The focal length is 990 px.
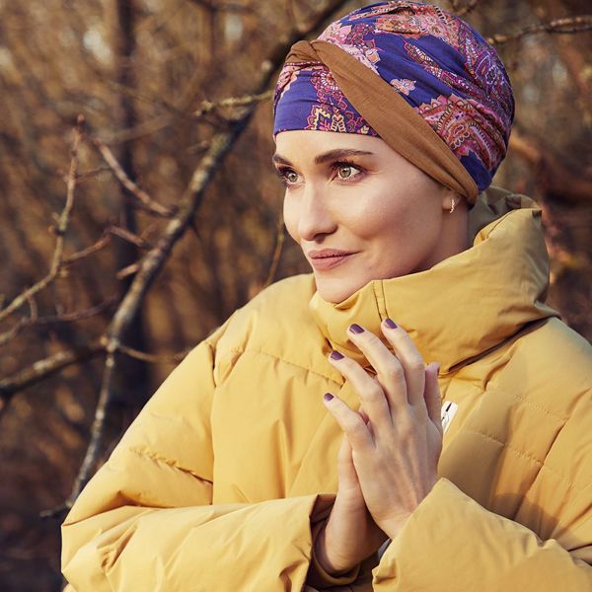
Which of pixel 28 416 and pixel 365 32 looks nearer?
pixel 365 32

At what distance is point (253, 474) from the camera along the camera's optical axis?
219 cm

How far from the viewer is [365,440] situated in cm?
177

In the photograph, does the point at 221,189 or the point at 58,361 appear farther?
the point at 221,189

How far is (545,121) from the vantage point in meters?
7.10

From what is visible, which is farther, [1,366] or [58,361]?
[1,366]

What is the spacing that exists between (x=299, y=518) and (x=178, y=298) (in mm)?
5365

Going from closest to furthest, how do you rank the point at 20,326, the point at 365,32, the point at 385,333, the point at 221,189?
the point at 385,333
the point at 365,32
the point at 20,326
the point at 221,189

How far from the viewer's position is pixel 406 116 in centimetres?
212

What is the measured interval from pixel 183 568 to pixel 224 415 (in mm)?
401

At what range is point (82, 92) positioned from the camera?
6746 mm

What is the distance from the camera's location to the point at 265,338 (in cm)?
234

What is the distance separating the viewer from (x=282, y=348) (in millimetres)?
2318

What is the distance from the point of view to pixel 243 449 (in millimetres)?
2199

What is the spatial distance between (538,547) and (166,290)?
221 inches

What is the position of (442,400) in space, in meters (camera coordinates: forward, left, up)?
(2.16, -0.32, -0.23)

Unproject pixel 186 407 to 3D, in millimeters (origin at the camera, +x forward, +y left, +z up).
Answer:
(2342, 257, -264)

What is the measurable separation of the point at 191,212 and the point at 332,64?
1906mm

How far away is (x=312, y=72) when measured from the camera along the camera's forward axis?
2213 mm

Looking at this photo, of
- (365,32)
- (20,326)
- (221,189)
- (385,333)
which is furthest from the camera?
(221,189)

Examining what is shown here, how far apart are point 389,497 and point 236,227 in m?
5.12

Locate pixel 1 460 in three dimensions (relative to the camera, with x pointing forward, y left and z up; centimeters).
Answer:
(752, 223, -124)

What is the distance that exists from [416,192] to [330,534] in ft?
2.46
